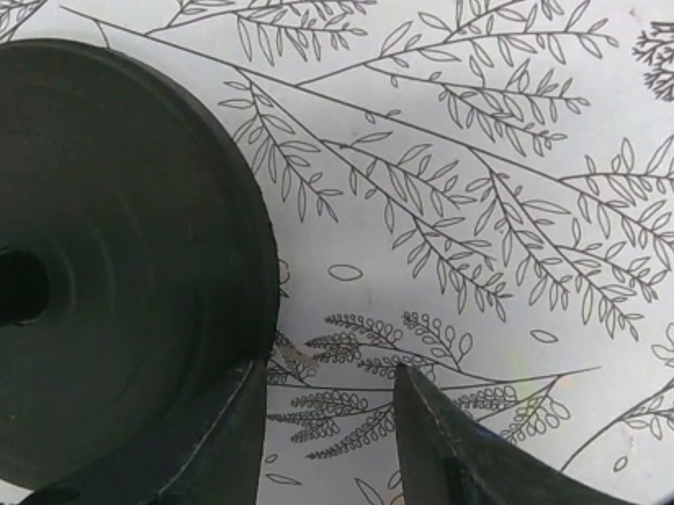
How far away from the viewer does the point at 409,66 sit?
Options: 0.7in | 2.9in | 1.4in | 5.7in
5.7in
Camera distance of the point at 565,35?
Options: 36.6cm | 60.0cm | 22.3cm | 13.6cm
13.6cm
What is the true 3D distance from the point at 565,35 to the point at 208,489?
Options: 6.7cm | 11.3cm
11.3cm
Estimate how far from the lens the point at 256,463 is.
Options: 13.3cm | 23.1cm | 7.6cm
13.3cm
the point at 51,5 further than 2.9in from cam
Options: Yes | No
Yes
